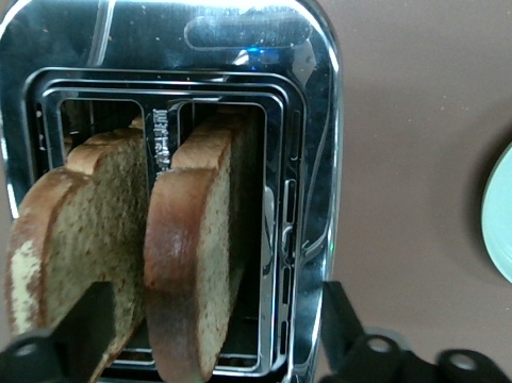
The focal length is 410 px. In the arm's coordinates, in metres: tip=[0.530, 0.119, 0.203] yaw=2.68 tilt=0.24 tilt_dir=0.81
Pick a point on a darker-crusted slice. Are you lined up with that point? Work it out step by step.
Darker-crusted slice: pixel (192, 262)
Going straight down, the gripper lands at: (217, 291)
Error right in the picture ≈ -0.006 m
Error up in the picture ≈ 0.023 m
Picture right, in the arm's axes = (cos(yaw), sin(yaw)) = (cos(2.68), sin(2.68)) = (-0.895, 0.445)
Picture up, in the arm's axes = (-sin(yaw), cos(yaw)) = (-0.445, -0.895)
Move = error right × picture right + error up × picture up = -0.006 × (-0.895, 0.445) + 0.023 × (-0.445, -0.895) = (-0.005, -0.023) m
Target = tip + move = (0.530, 0.119) + (-0.005, -0.023) = (0.525, 0.096) m
Distance to move = √((-0.005)² + (-0.023)²) = 0.024 m
Lined up (within 0.02 m)? 0.024 ≥ 0.02, so no
